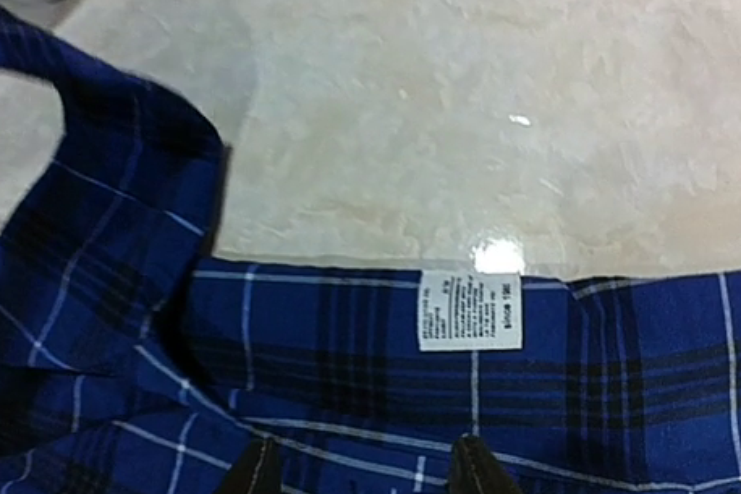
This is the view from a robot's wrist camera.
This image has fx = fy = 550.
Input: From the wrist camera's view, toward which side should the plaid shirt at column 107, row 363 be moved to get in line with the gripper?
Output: Right.
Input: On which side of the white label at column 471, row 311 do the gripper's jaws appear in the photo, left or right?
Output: Left.
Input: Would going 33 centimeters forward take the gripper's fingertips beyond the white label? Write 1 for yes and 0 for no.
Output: 1
